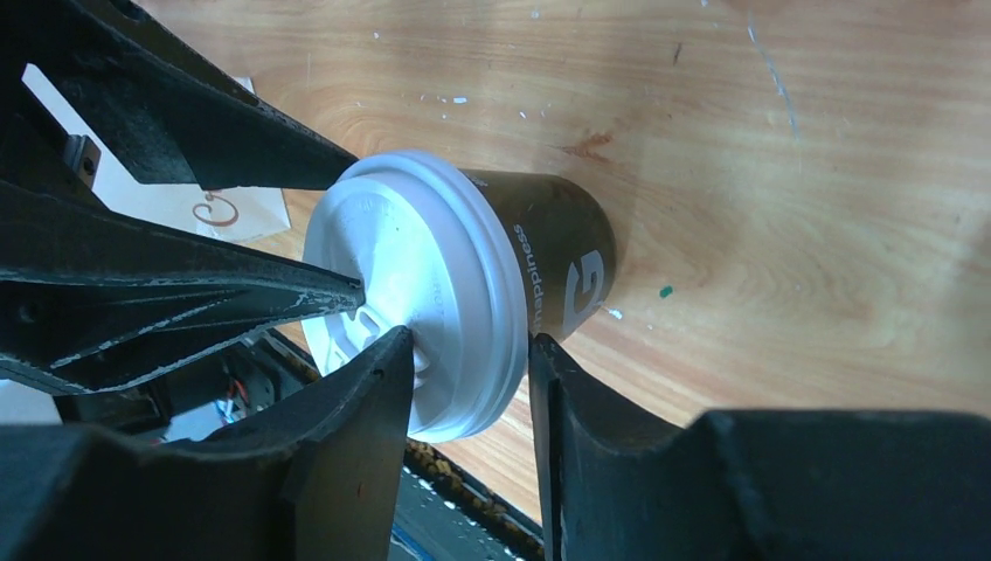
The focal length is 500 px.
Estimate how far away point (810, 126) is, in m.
0.156
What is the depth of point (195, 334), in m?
0.153
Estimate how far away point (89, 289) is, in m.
0.124
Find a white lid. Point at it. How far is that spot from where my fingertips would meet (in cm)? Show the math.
Where the fingertips would meet: pixel (470, 338), depth ≈ 14.9 cm
White lid: pixel (403, 230), depth ≈ 13.6 cm
Ahead = object depth − fingertip depth = 13.6 − 14.9 = -1.3 cm
Right of the fingertips ≈ -1.8 cm
Down from the fingertips ≈ -3.1 cm
Straight-line distance = √(ahead² + right² + down²) = √((-1.3)² + (-1.8)² + (-3.1)²) = 3.8 cm
